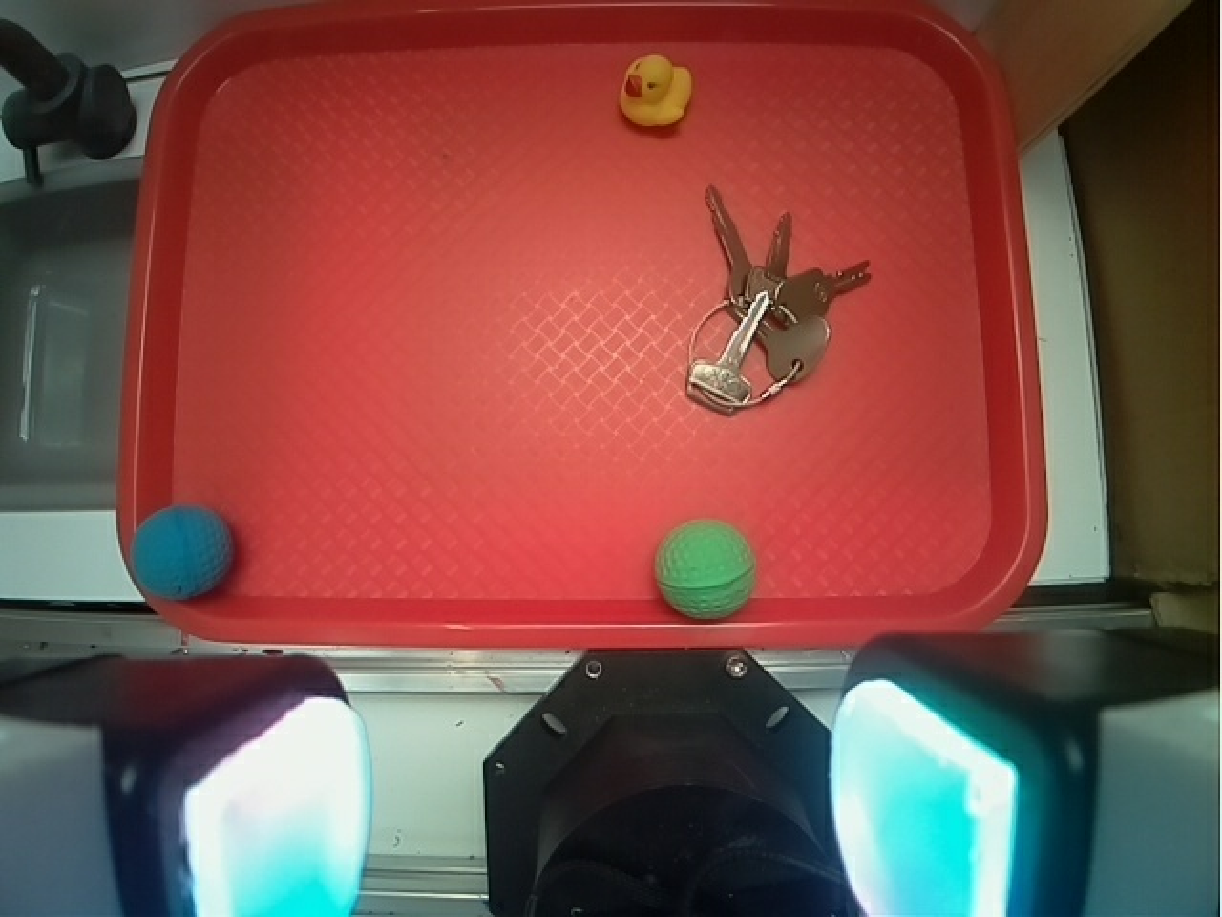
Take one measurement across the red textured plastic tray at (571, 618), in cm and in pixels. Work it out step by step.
Physical span ~ 41.5 cm
Opposite edges: (130, 324), (1032, 324)
Apparent span = 1032 - 130 = 902 px
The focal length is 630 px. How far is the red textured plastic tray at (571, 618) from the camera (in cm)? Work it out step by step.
Distance from the camera = focal length * physical span / apparent span = 630 * 41.5 / 902 = 29.0 cm
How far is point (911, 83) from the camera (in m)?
0.295
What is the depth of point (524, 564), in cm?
28.5
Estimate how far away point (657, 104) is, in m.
0.287
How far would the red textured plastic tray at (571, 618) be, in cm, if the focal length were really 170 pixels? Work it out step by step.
Distance from the camera = focal length * physical span / apparent span = 170 * 41.5 / 902 = 7.8 cm
